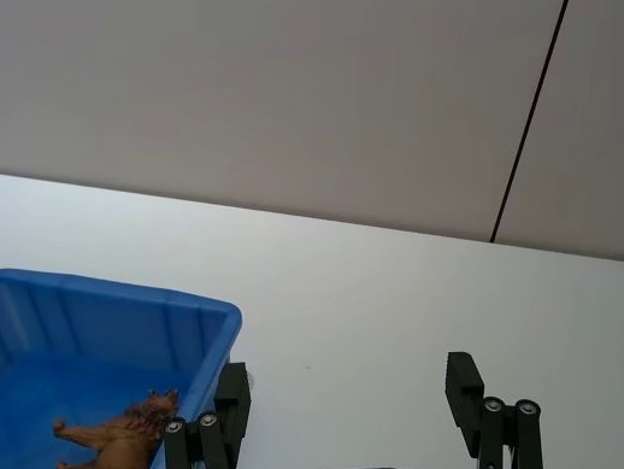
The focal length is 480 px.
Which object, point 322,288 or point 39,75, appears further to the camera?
point 39,75

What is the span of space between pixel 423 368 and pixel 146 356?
211 mm

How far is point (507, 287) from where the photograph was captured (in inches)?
18.06

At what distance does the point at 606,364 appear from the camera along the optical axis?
382 millimetres

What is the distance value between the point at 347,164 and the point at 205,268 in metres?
0.184

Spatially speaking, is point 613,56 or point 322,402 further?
point 613,56

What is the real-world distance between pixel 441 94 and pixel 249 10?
196 mm

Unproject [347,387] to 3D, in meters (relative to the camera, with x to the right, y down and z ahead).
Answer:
(0.027, 0.115, 0.353)

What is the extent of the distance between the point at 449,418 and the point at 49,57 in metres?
0.517

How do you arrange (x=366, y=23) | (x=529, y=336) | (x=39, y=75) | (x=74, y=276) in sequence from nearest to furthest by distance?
(x=74, y=276) → (x=529, y=336) → (x=366, y=23) → (x=39, y=75)

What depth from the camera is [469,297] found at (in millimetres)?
445

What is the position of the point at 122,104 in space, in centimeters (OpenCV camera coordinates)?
(-20.2, -13.9, 51.9)

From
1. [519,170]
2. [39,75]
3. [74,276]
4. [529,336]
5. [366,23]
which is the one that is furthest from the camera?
[39,75]

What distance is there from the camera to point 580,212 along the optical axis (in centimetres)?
48.9

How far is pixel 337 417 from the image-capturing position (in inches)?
13.02

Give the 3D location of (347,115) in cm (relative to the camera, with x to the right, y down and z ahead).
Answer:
(3.6, -12.0, 48.2)

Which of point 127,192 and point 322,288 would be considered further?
point 127,192

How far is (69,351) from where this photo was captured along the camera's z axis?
0.355 metres

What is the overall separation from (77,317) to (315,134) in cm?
28.5

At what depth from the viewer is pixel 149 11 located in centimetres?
46.4

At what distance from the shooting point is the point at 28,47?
1.655 ft

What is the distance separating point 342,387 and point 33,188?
0.435 metres

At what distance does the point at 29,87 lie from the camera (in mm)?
528
